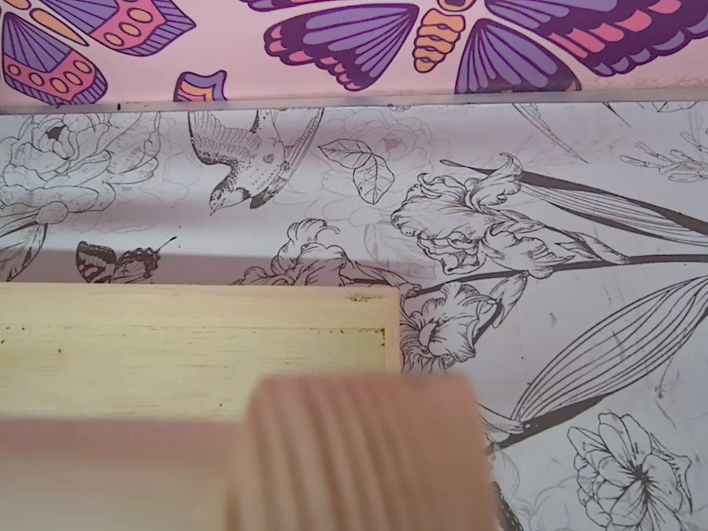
> Please report the distance between the lens and the spot at pixel (1, 201). Measure in inches. Reply in plain English.
15.1 in or so.
> Compute the depth difference, the spot at pixel (425, 55) minus the spot at pixel (243, 509). Measure in inches. Reply in plain English.
Close to 12.4 in.
> Range to the spot at pixel (304, 236) (inches)? Reply in plain English.
Close to 13.6 in.
> Depth reading at the spot at pixel (271, 277) (inches)? Reply in plain English.
Around 13.2 in.
> What's the straight distance from the spot at pixel (1, 201) over to the spot at pixel (637, 321) (inches)? Reply in plain English.
Roughly 17.2 in.
